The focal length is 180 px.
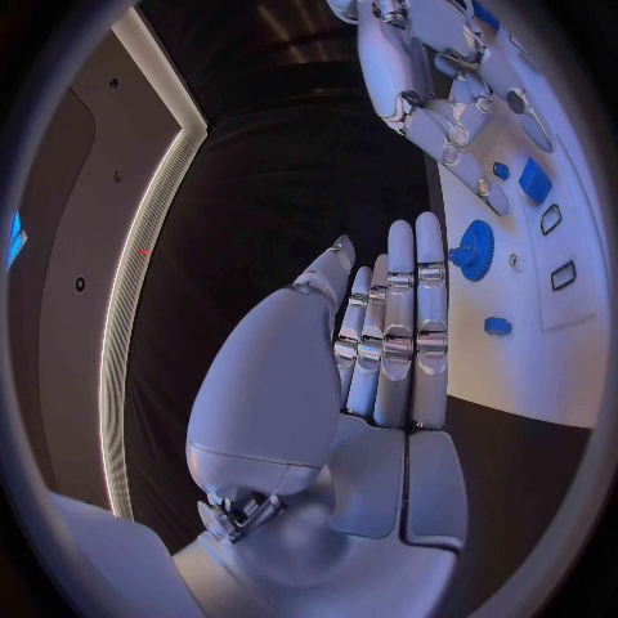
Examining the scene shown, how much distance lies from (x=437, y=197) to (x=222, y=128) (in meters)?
1.841

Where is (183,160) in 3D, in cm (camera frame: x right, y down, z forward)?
(-115.0, -107.9, 110.9)

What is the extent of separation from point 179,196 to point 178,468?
5.026ft

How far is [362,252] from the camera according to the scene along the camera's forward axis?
616 mm

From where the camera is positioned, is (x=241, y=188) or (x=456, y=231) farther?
(x=241, y=188)

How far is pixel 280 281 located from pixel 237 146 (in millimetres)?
1002

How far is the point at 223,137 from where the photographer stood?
43.54 inches

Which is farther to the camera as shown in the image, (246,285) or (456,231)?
(246,285)

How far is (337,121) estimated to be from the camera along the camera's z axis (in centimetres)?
80.2

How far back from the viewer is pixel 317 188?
2.386 feet

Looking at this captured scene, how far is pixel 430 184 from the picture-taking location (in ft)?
0.876

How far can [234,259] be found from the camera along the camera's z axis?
0.764 m

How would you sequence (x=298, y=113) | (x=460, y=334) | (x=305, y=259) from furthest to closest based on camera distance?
(x=298, y=113) → (x=305, y=259) → (x=460, y=334)

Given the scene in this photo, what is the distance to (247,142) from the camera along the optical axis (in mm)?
968

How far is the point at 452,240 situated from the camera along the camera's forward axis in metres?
0.203

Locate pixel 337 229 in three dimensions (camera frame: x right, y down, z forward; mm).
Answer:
(102, -252, 659)

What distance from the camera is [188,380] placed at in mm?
709

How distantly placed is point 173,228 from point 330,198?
1.132 metres

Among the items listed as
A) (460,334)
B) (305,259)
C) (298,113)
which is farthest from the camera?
(298,113)

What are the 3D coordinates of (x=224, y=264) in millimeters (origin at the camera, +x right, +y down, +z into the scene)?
(-417, -176, 776)

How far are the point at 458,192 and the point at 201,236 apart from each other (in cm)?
111.8

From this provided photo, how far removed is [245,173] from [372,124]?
0.771 m

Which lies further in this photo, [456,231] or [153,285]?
[153,285]
